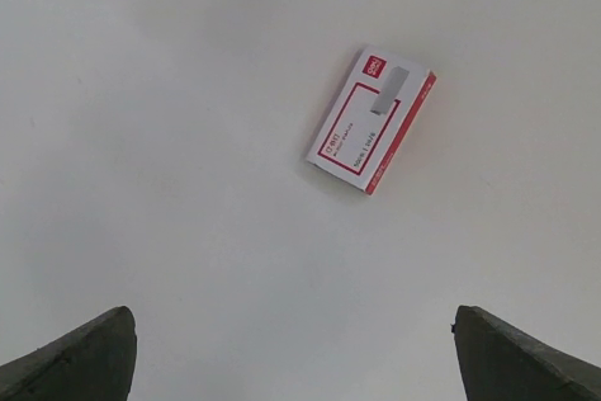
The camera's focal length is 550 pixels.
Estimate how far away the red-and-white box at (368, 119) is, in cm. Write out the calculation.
Actual size ≈ 6.8 cm
Opposite edges: (337, 177), (402, 59)
Apparent size = √((402 - 337)² + (177 - 59)²) = 135 px
Depth = focal length · actual size / apparent size = 550 · 6.8 / 135 = 27.7 cm
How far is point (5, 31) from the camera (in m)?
0.386
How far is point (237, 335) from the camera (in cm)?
30.9
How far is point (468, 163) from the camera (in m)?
0.272
